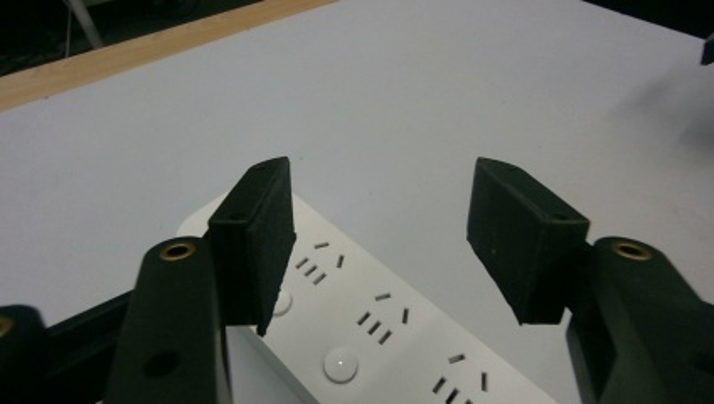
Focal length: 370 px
Question: From the camera, how far is point (349, 300)?
Answer: 17.5 cm

Question: Out of point (98, 339) and point (526, 71), which is closer in?
Answer: point (98, 339)

Question: What's the camera depth reading for point (659, 295)?
Answer: 6.2 cm

Question: Where along the depth axis is point (263, 85), counting from the camera?
Answer: 34.6 cm

Question: Where along the depth axis is point (22, 313), counting from the camera?
Answer: 6.0 cm

Question: What is the depth value of point (506, 63)?
Answer: 39.1 cm

Question: what is distance between point (659, 295) and point (22, 313)
Answer: 10.7 cm

Question: How far is point (526, 71) to point (349, 300)?
Answer: 32.9 cm

